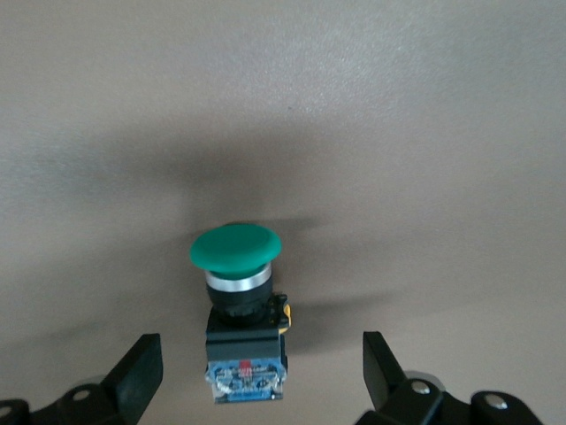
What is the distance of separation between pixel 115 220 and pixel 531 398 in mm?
250

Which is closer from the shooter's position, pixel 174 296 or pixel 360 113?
pixel 360 113

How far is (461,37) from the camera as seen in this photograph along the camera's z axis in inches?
5.63

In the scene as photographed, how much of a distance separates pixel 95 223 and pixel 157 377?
0.075 metres

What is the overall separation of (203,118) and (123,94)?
35 mm

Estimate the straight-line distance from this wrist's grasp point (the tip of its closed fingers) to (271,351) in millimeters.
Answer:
18

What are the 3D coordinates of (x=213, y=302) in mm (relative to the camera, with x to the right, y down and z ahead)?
(-31, 39, 149)

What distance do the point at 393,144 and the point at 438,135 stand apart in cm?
2.0

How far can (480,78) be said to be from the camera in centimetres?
14.8

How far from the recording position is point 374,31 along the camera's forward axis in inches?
5.56

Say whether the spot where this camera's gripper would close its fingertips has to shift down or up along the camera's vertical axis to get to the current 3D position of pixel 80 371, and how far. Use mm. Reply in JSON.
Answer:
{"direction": "down", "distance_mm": 25}

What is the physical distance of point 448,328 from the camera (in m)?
0.183

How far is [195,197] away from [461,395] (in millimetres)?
186

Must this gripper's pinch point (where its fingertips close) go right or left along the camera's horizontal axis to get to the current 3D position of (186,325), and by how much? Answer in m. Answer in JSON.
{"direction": "left", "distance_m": 0.040}

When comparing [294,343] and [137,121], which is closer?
[137,121]

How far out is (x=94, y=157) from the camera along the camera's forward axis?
5.95 inches

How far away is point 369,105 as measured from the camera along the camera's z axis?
150 mm

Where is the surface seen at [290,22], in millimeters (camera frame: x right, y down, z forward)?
(2, -78, 139)

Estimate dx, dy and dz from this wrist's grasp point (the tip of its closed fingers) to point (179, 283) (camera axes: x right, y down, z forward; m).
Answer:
(-0.041, -0.025, 0.006)

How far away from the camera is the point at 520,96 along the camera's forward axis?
15.1cm

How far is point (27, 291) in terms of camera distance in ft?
0.550

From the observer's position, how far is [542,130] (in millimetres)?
155

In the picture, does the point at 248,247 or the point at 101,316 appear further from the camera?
the point at 101,316

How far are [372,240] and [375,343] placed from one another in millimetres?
50

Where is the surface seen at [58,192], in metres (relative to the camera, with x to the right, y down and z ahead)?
(-0.103, -0.010, 0.155)
